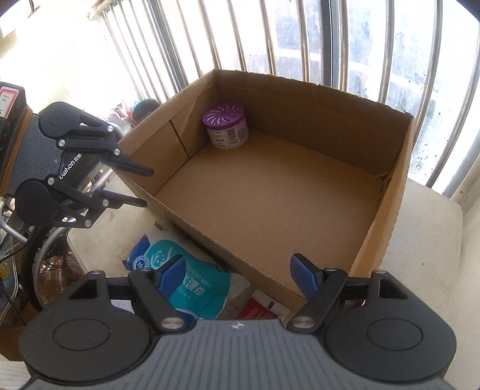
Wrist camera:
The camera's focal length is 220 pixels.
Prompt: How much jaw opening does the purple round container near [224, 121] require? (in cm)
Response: Roughly 6.7 cm.

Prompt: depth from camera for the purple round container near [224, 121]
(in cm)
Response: 34.1 cm, roughly.

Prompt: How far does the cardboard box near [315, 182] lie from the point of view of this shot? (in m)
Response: About 0.308 m.

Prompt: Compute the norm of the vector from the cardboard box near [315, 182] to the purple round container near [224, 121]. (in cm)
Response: Looks like 17.3 cm.

